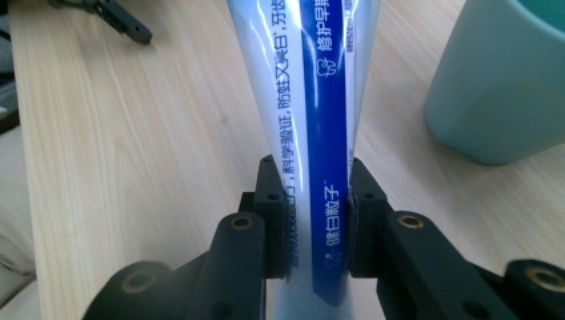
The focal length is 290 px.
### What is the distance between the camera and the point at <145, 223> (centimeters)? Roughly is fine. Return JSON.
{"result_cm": 19}

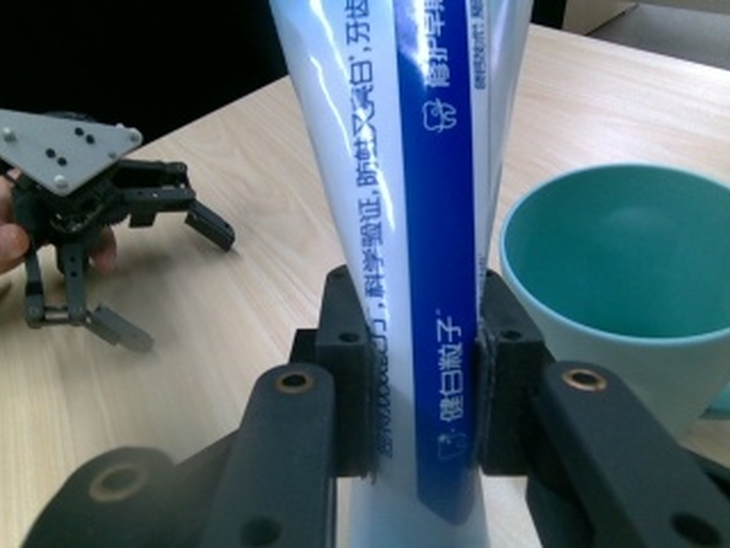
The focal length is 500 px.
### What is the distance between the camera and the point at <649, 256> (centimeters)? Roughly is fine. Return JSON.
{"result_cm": 21}

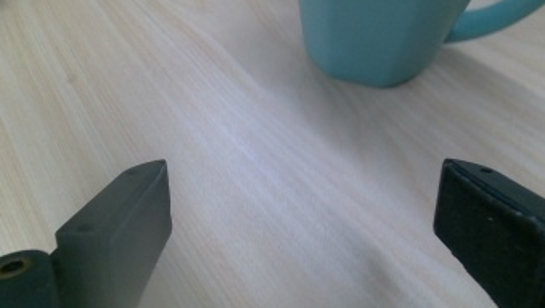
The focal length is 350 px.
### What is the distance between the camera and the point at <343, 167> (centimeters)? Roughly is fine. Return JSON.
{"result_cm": 16}

